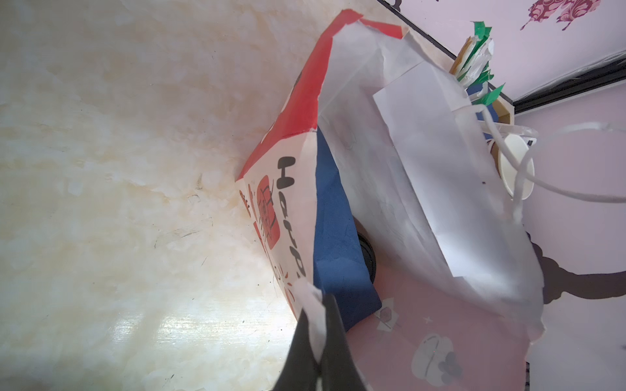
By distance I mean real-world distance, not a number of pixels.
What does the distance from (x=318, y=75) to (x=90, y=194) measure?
0.300 m

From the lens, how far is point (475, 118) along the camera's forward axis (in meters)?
0.152

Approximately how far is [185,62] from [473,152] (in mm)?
354

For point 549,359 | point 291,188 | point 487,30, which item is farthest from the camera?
point 549,359

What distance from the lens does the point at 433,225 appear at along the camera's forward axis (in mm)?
177

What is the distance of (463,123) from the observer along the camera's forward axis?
15.0cm

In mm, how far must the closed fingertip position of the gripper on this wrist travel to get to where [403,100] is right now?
140

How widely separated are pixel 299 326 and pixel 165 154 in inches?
11.47

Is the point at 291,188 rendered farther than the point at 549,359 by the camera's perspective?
No

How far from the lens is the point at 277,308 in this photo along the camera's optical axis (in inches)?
12.78

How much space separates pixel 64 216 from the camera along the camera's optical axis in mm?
237

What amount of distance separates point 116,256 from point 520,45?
37.62 inches

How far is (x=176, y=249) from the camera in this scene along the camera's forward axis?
0.911ft

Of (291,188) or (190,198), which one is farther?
(190,198)

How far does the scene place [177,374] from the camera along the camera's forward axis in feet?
0.874

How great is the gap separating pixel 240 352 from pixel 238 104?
32.9cm

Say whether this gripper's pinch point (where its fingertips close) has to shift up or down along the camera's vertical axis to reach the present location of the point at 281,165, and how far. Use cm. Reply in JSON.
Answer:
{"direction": "up", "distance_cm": 6.0}

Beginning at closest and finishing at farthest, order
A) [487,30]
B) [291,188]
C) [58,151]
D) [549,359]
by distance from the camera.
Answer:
1. [291,188]
2. [58,151]
3. [487,30]
4. [549,359]

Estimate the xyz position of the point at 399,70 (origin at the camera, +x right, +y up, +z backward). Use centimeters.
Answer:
(5.7, 7.5, -14.9)

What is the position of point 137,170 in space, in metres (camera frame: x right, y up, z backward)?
(-0.218, 0.019, -0.268)

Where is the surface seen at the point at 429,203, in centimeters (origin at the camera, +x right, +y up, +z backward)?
(9.1, -1.2, -17.4)

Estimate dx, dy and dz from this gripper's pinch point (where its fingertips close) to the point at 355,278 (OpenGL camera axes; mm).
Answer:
(39, -31, -115)

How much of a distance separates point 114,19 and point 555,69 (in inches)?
40.60

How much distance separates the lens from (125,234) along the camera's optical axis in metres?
0.258

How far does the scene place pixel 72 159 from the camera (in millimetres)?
243

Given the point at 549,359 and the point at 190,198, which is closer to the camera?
the point at 190,198

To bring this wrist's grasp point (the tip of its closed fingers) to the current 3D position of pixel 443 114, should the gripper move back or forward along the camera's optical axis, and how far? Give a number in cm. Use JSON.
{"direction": "forward", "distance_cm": 5.5}
